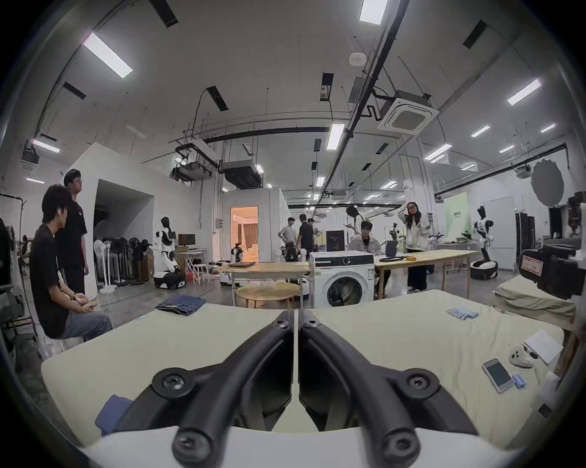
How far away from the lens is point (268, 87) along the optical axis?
3.747 meters

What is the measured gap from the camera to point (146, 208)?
12.546ft

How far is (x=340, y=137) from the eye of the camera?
12.034 feet

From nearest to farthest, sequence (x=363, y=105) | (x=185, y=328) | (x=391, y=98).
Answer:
(x=185, y=328), (x=391, y=98), (x=363, y=105)

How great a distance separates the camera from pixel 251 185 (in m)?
6.387

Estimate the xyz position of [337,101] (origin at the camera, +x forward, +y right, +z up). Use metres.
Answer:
(4.337, 1.396, 4.236)

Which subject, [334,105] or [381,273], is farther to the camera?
[334,105]

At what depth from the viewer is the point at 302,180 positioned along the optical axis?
956.3 cm

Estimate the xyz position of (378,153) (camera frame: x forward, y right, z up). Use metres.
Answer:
(7.498, 4.269, 4.097)

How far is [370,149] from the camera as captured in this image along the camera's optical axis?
7281 mm

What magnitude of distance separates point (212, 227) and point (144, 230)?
246.1 centimetres

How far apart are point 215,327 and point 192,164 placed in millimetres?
5615

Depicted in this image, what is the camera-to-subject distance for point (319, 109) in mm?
4800

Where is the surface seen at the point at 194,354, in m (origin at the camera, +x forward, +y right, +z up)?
(0.483, -0.374, -0.455)

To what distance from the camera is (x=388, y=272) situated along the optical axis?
239.8 cm

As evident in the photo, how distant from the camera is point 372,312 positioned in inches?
34.80

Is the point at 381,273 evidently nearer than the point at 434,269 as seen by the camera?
Yes

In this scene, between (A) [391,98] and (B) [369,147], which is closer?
(A) [391,98]

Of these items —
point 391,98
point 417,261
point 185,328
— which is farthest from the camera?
point 391,98

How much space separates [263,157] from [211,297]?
24.109 ft

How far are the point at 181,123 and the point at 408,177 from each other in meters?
8.991

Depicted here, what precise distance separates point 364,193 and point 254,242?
22.035 ft

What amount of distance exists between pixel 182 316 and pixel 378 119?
446.3 cm
